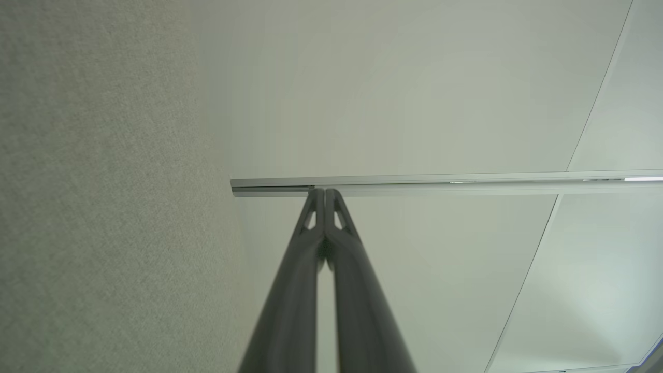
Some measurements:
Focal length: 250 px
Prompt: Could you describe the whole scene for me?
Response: A dark gripper with its fingertips close together reaches up from the bottom of the view. Beyond it are smooth, pale greenish-grey panels separated by thin seams and a long straight strip. A speckled, textured surface takes up the left side.

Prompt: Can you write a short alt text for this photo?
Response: A dark gripper points toward smooth pale panels crossed by a long straight strip, beside a textured surface.

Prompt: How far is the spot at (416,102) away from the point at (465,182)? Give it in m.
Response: 0.286 m

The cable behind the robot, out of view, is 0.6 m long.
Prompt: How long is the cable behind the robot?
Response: 0.6 m

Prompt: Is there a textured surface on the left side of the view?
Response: Yes, a speckled, textured surface fills the left side.

